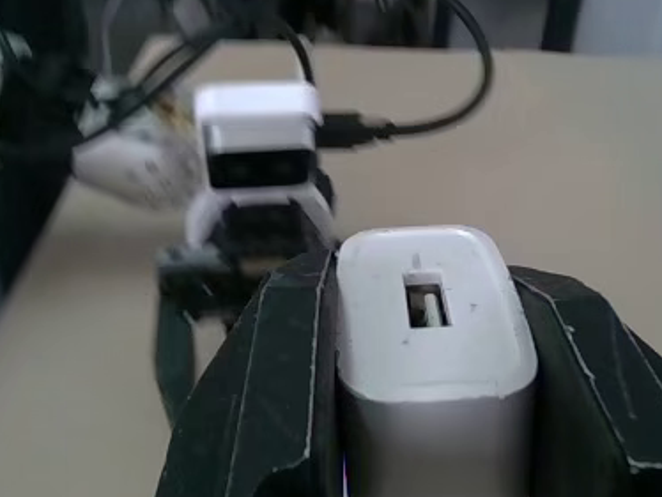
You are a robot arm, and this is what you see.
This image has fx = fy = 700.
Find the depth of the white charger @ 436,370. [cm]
about 7.6 centimeters

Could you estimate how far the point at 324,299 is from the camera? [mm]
about 81 millimeters

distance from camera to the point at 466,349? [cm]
about 7.8 centimeters

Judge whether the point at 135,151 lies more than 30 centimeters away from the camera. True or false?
true

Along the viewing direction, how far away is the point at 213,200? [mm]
about 298 millimeters

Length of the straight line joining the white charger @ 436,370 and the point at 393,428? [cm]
about 0.8 centimeters

